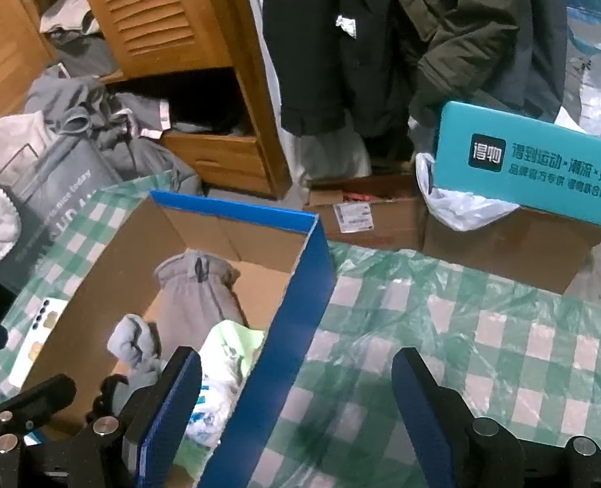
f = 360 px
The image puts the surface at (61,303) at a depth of 48.1cm.
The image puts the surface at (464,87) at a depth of 43.2cm.
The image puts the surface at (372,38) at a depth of 49.2cm.
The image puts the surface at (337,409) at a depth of 30.6cm.
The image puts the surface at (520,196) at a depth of 47.2cm.
